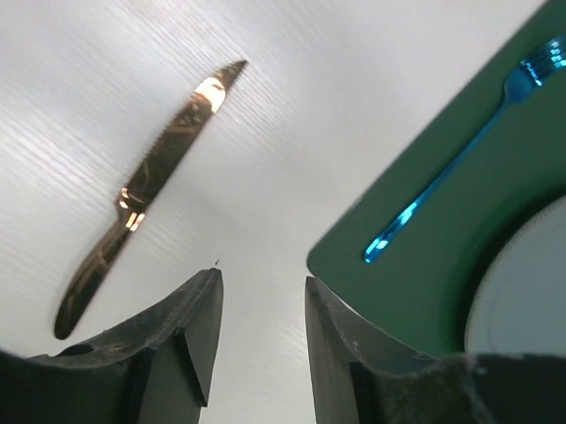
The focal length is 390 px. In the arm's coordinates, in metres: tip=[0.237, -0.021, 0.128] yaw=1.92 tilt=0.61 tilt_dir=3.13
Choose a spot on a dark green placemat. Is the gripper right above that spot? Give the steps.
Dark green placemat: at (415, 292)
Spot straight below the gripper: (227, 207)
Offset right in the picture ≈ 0.155 m
Offset up in the picture ≈ -0.082 m
Picture right, in the arm's axes = (cos(yaw), sin(yaw)) = (cos(1.92), sin(1.92)) = (-0.342, 0.940)
Picture up, in the arm's axes = (-sin(yaw), cos(yaw)) = (-0.940, -0.342)
Move = offset right * picture right + offset up * picture up = 0.155 * (-0.342, 0.940) + (-0.082) * (-0.940, -0.342) = (0.024, 0.174) m
Goal = tip + move = (0.237, -0.021) + (0.024, 0.174) = (0.261, 0.153) m
Distance to move = sqrt(0.024^2 + 0.174^2) = 0.176 m
Lined up (within 0.02 m)? 0.176 >= 0.02, so no
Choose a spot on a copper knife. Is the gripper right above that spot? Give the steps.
Copper knife: at (173, 143)
Spot straight below the gripper: (227, 207)
Offset right in the picture ≈ -0.032 m
Offset up in the picture ≈ 0.044 m
Picture right, in the arm's axes = (cos(yaw), sin(yaw)) = (cos(1.92), sin(1.92)) = (-0.342, 0.940)
Picture up, in the arm's axes = (-sin(yaw), cos(yaw)) = (-0.940, -0.342)
Move = offset right * picture right + offset up * picture up = -0.032 * (-0.342, 0.940) + 0.044 * (-0.940, -0.342) = (-0.030, -0.045) m
Goal = tip + move = (0.237, -0.021) + (-0.030, -0.045) = (0.207, -0.066) m
Distance to move = sqrt((-0.030)^2 + (-0.045)^2) = 0.054 m
Lined up (within 0.02 m)? 0.054 >= 0.02, so no
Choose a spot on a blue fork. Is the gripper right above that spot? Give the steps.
Blue fork: at (532, 73)
Spot straight below the gripper: (227, 207)
Offset right in the picture ≈ 0.221 m
Offset up in the picture ≈ 0.090 m
Picture right, in the arm's axes = (cos(yaw), sin(yaw)) = (cos(1.92), sin(1.92)) = (-0.342, 0.940)
Picture up, in the arm's axes = (-sin(yaw), cos(yaw)) = (-0.940, -0.342)
Move = offset right * picture right + offset up * picture up = 0.221 * (-0.342, 0.940) + 0.090 * (-0.940, -0.342) = (-0.160, 0.177) m
Goal = tip + move = (0.237, -0.021) + (-0.160, 0.177) = (0.077, 0.156) m
Distance to move = sqrt((-0.160)^2 + 0.177^2) = 0.239 m
Lined up (within 0.02 m)? 0.239 >= 0.02, so no
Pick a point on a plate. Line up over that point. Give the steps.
Plate: at (530, 299)
Spot straight below the gripper: (227, 207)
Offset right in the picture ≈ 0.272 m
Offset up in the picture ≈ -0.099 m
Picture right, in the arm's axes = (cos(yaw), sin(yaw)) = (cos(1.92), sin(1.92)) = (-0.342, 0.940)
Picture up, in the arm's axes = (-sin(yaw), cos(yaw)) = (-0.940, -0.342)
Move = offset right * picture right + offset up * picture up = 0.272 * (-0.342, 0.940) + (-0.099) * (-0.940, -0.342) = (0.000, 0.290) m
Goal = tip + move = (0.237, -0.021) + (0.000, 0.290) = (0.237, 0.269) m
Distance to move = sqrt(0.000^2 + 0.290^2) = 0.290 m
Lined up before moving (within 0.02 m)? 0.290 >= 0.02, so no
